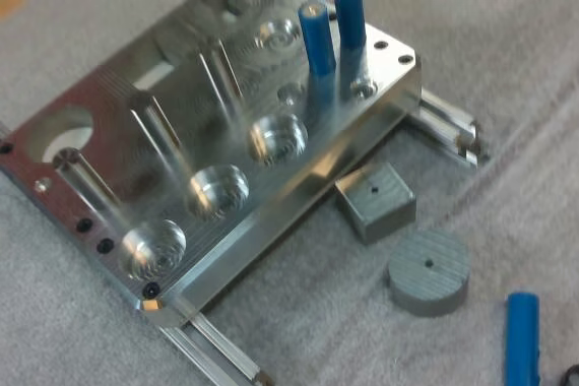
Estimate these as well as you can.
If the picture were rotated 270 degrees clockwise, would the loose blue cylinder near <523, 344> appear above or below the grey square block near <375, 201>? Above
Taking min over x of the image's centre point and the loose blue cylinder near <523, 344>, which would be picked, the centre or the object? The centre
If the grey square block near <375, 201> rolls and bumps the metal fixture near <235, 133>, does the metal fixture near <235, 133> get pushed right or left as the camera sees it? Left
